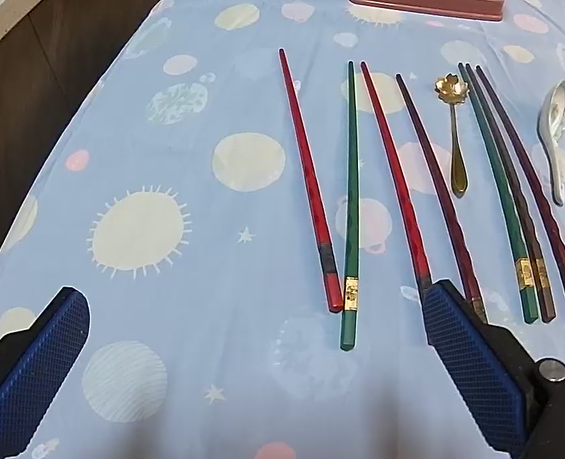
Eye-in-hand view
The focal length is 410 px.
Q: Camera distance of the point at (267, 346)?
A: Around 208 millimeters
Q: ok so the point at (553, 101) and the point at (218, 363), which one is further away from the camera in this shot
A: The point at (553, 101)
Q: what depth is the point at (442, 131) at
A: Around 284 millimeters
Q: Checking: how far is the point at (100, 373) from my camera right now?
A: Around 198 millimeters
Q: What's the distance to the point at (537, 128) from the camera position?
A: Around 284 millimeters
